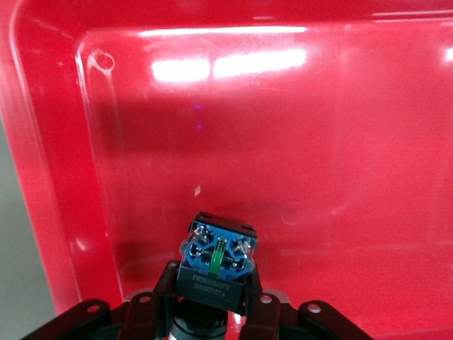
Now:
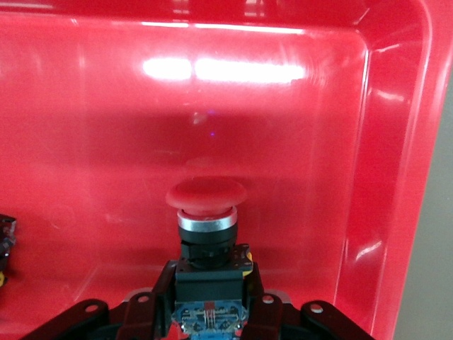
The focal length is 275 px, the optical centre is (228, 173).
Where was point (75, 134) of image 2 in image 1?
[315, 132]
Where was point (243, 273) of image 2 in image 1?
moved
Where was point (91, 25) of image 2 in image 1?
[344, 27]
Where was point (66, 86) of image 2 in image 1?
[313, 87]
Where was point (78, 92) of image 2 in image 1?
[324, 91]
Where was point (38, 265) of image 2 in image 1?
[264, 260]
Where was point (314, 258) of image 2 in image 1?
out of view
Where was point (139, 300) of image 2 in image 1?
on the gripper
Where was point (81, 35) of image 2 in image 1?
[333, 37]
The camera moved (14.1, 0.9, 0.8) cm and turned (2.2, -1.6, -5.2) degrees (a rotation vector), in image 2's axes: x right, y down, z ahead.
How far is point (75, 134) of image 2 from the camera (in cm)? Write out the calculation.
Match in image 1: (315, 132)
Lens distortion: small
Without the rotation = (315, 132) rotated by (-2.2, 1.6, 5.2) degrees = (326, 151)
Parallax in x = 326 - 75 = 251 px
Pixels from centre = 326 - 228 = 98 px
Depth = (focal length * move right - pixels from centre * move ahead) / parallax = (275 * 14.1 - 98 * 0.8) / 251 = (3877.5 - 78.4) / 251 = 3799.1 / 251 = 15.1 cm
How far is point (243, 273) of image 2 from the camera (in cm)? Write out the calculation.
Match in image 1: it moved, so can't triangulate
Depth ≈ 13.1 cm
